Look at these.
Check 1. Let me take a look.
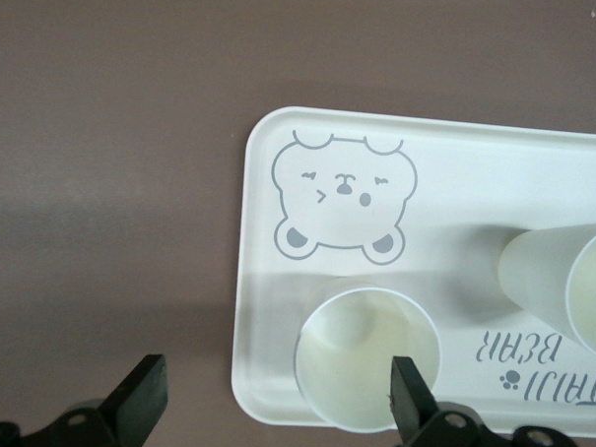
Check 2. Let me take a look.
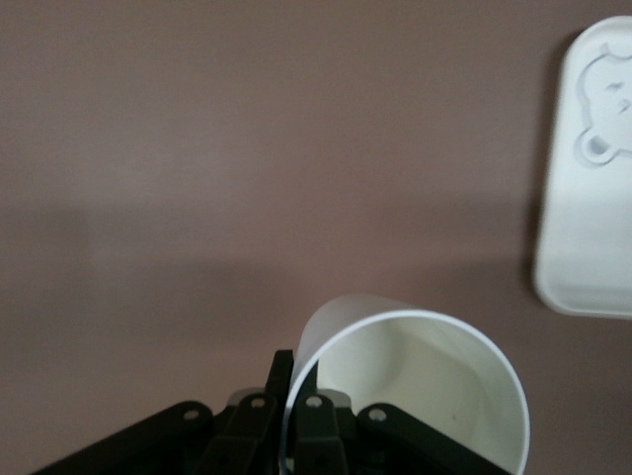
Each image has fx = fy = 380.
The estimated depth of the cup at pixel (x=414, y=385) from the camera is seven inches.
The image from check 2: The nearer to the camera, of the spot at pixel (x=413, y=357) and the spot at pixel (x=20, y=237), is the spot at pixel (x=413, y=357).
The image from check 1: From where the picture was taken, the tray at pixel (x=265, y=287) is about eleven inches away.
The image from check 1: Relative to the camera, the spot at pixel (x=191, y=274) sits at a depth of eleven inches.
